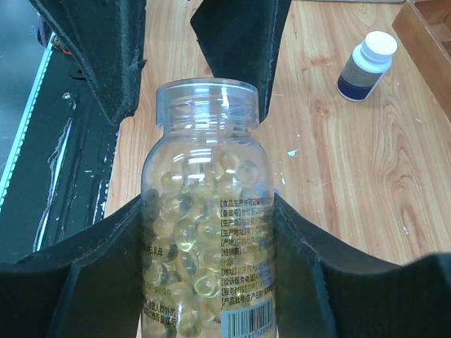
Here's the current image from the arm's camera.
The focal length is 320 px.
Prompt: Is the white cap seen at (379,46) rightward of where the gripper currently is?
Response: Yes

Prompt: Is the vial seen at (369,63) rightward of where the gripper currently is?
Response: Yes

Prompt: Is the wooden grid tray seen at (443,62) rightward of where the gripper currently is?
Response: Yes

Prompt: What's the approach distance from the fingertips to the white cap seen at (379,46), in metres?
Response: 0.266 metres or so.

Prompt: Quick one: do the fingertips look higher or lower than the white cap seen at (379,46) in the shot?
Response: The fingertips are lower in the shot.

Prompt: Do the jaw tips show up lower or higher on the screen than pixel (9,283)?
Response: In the 2D image, the jaw tips appear higher than pixel (9,283).

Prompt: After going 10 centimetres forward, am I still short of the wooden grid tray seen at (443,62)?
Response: Yes

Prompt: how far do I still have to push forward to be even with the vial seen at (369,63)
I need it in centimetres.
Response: Approx. 26.2 centimetres.

